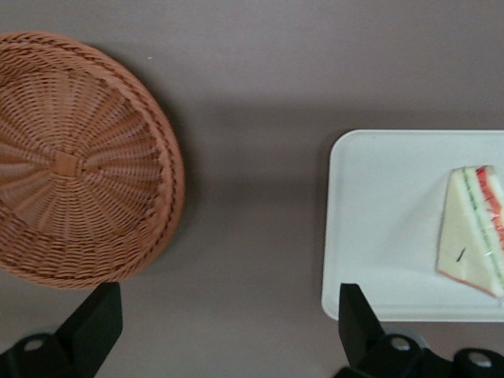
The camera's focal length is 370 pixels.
### The tray at (x=372, y=222): left or right of the hand?
Right, I think.

### How far forward is the tray at (x=372, y=222), measured from the fingertips along where the gripper points?
29.6 cm from the fingertips.

